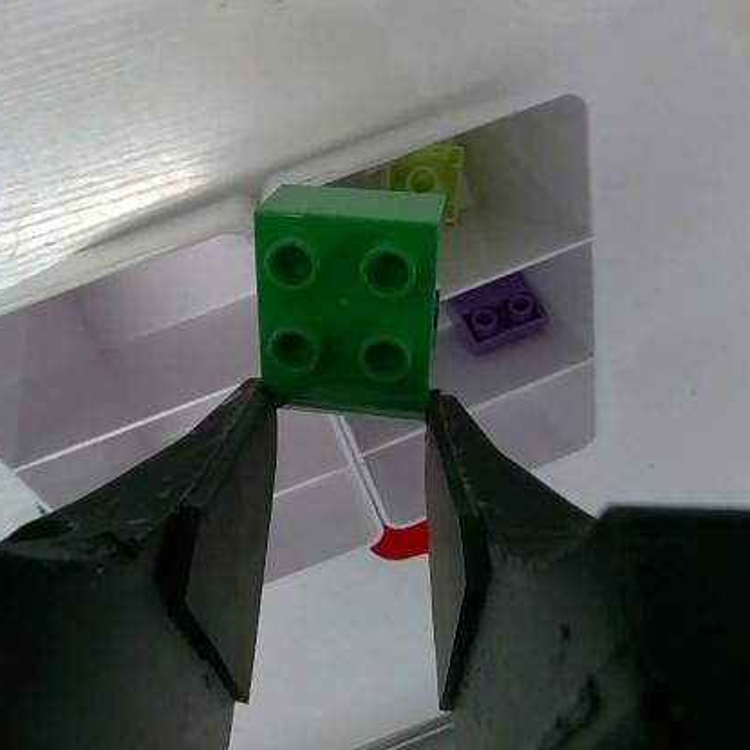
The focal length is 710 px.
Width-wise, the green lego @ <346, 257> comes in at 1.2in.
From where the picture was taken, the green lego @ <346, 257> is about 4.8in away.
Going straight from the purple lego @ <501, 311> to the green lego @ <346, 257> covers 7.1in.
